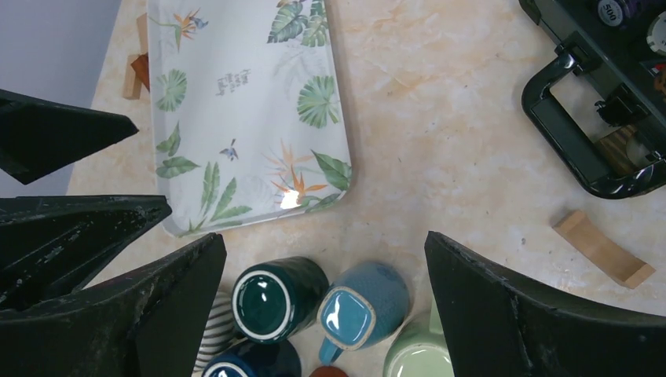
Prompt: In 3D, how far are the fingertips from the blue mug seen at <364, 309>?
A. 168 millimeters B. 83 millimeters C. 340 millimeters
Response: A. 168 millimeters

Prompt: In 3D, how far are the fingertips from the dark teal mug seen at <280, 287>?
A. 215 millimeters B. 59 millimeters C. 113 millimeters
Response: A. 215 millimeters

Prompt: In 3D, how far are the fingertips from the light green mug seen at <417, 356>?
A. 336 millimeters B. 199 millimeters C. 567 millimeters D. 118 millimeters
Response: B. 199 millimeters

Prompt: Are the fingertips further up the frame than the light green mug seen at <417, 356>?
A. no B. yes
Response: B. yes

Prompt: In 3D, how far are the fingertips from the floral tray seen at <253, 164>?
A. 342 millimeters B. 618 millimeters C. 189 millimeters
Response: A. 342 millimeters

